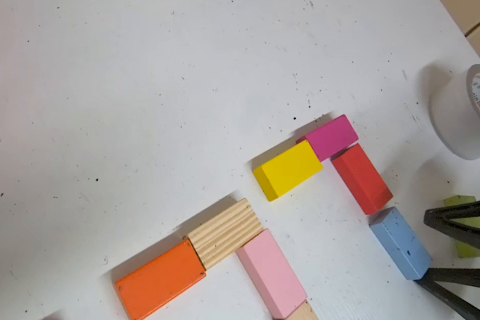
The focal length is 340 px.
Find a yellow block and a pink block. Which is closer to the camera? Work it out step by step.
Yellow block: pixel (297, 164), depth ≈ 30.4 cm
Pink block: pixel (263, 259), depth ≈ 26.5 cm
Compare the depths: 26.5 < 30.4
Closer: pink block
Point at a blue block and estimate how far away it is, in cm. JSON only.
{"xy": [392, 230], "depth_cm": 32.2}
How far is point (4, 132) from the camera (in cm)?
24.4
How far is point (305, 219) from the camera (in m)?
0.307
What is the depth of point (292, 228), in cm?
30.0
